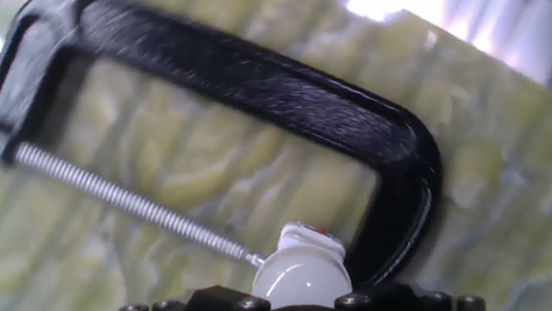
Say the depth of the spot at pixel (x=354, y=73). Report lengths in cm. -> Maybe 34.4 centimeters.
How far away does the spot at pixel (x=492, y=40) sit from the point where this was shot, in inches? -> That's 13.3 inches.
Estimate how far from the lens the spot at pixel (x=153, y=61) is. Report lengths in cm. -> About 34.2 centimeters from the camera.
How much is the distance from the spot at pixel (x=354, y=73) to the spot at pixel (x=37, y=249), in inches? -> My estimate is 9.4 inches.
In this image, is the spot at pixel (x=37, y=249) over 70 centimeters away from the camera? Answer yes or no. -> No
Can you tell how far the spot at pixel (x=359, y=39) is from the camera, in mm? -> Around 344 millimeters.
